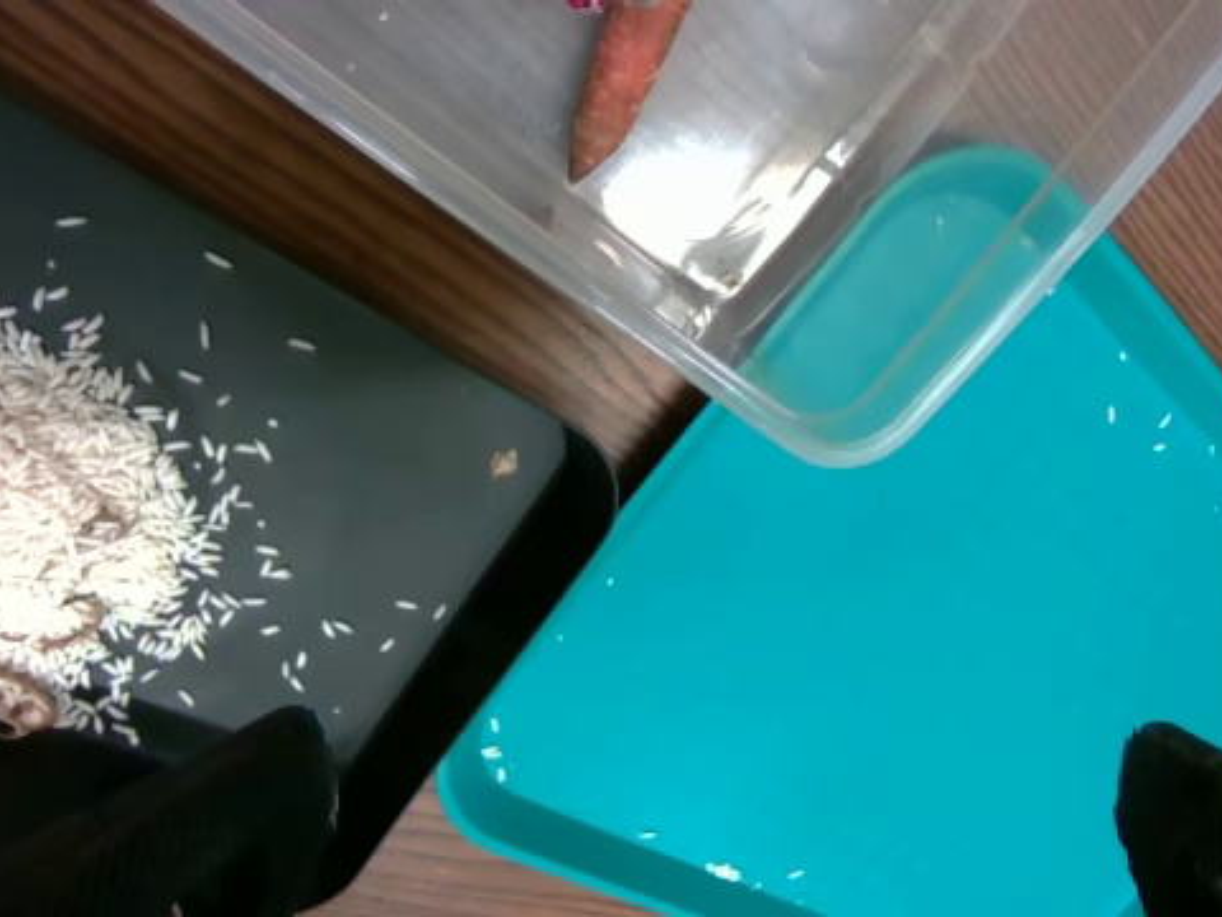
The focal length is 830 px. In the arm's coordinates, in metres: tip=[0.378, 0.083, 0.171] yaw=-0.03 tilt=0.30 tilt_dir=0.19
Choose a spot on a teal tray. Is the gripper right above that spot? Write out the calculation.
Teal tray: pixel (846, 666)
Going straight down, the gripper lands at: (558, 357)
Offset right in the picture: about 0.104 m
Offset up in the picture: about -0.135 m
Picture right, in the arm's axes = (cos(yaw), sin(yaw)) = (cos(-0.03), sin(-0.03)) = (1.000, -0.030)
Picture up, in the arm's axes = (-sin(yaw), cos(yaw)) = (0.030, 1.000)
Move = offset right * picture right + offset up * picture up = 0.104 * (1.000, -0.030) + (-0.135) * (0.030, 1.000) = (0.100, -0.138) m
Goal = tip + move = (0.378, 0.083) + (0.100, -0.138) = (0.478, -0.055) m
Length of the move = sqrt(0.100^2 + (-0.138)^2) = 0.170 m
Lined up (within 0.02 m)? 0.170 >= 0.02, so no
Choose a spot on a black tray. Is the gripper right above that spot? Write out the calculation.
Black tray: pixel (400, 523)
Going straight down, the gripper lands at: (558, 357)
Offset right in the picture: about -0.052 m
Offset up in the picture: about -0.049 m
Picture right, in the arm's axes = (cos(yaw), sin(yaw)) = (cos(-0.03), sin(-0.03)) = (1.000, -0.030)
Picture up, in the arm's axes = (-sin(yaw), cos(yaw)) = (0.030, 1.000)
Move = offset right * picture right + offset up * picture up = -0.052 * (1.000, -0.030) + (-0.049) * (0.030, 1.000) = (-0.053, -0.047) m
Goal = tip + move = (0.378, 0.083) + (-0.053, -0.047) = (0.325, 0.036) m
Length of the move = sqrt((-0.053)^2 + (-0.047)^2) = 0.071 m
Lined up (within 0.02 m)? 0.071 >= 0.02, so no
